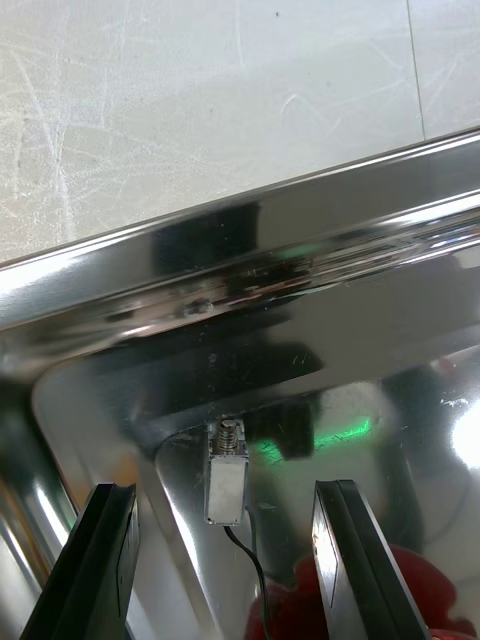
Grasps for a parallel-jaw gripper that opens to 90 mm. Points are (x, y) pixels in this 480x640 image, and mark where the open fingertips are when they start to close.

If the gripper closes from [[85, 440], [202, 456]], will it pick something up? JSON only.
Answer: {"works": false, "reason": "finger_hits_object"}

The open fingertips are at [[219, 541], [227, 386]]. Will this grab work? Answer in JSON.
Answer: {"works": true}

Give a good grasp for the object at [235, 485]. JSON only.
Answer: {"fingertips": [[166, 468], [281, 467]]}

